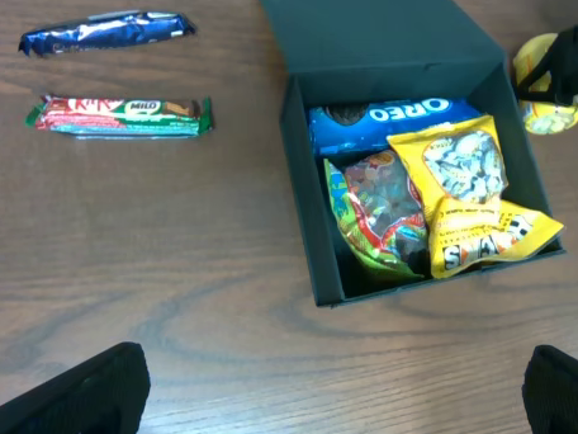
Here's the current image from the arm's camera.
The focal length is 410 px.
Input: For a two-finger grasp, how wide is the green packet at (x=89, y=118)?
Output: roughly 0.033 m
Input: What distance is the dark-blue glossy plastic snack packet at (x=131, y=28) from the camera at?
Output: roughly 0.357 m
